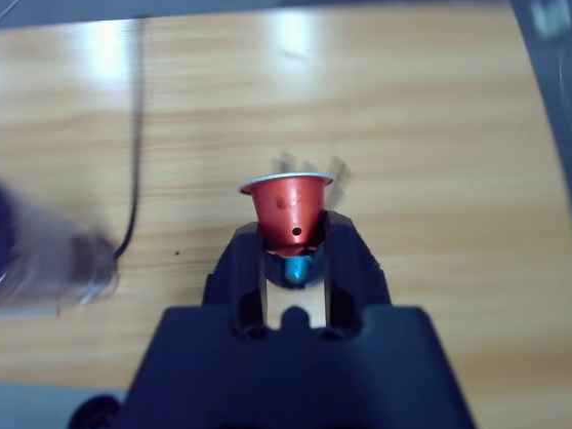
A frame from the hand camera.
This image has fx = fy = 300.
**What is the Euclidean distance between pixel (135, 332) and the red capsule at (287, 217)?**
The distance is about 13.1 in.

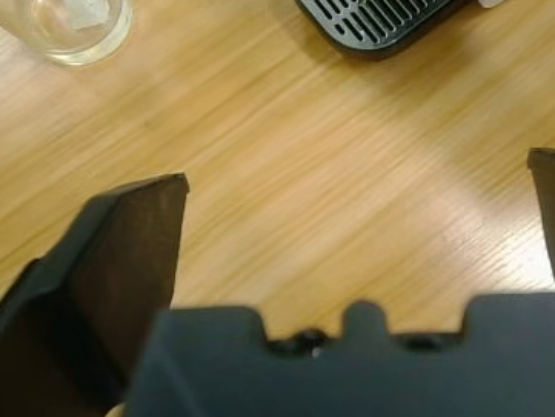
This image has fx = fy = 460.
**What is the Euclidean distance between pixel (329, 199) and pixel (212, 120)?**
The distance is about 3.3 in.

